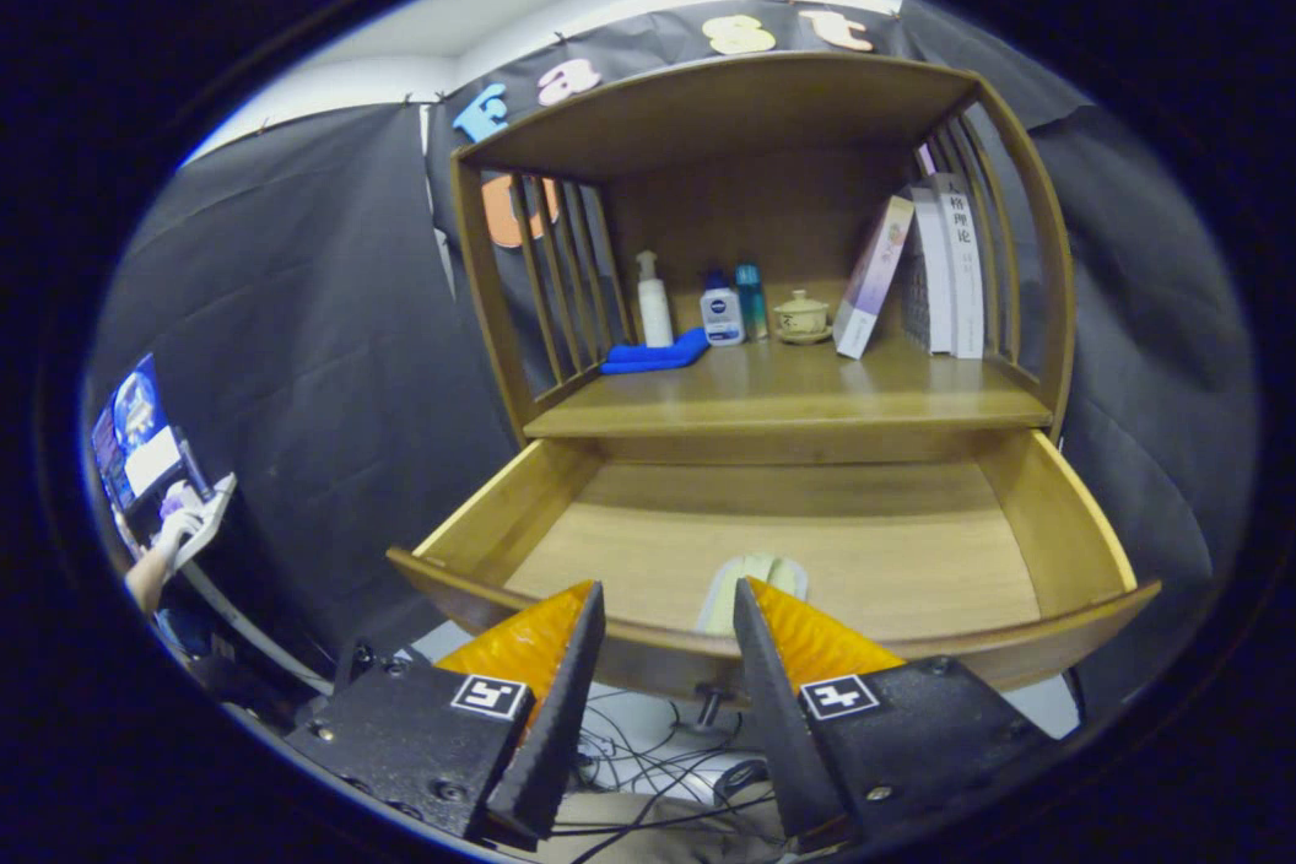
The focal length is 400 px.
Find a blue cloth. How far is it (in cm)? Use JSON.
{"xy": [631, 358], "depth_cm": 57.2}
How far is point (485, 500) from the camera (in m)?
0.336
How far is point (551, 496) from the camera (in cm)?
42.8
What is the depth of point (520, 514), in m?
0.380
